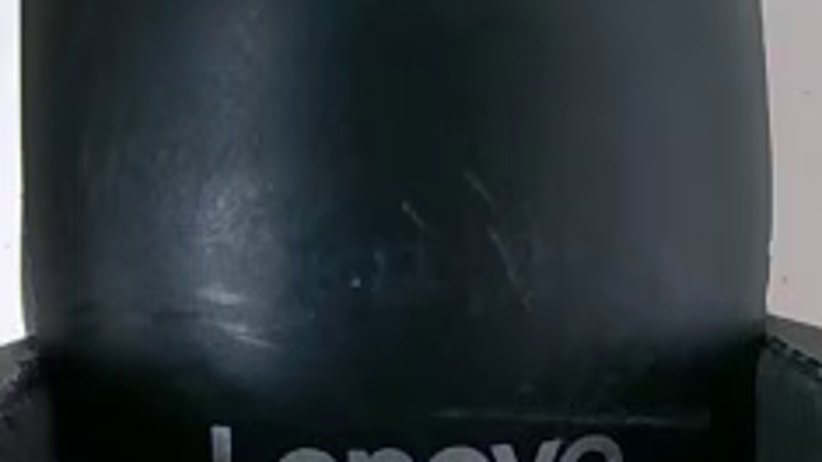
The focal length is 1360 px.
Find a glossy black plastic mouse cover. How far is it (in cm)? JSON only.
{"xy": [397, 106], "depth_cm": 8.7}
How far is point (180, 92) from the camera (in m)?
0.091
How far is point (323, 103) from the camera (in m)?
0.088
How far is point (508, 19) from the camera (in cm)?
8.9
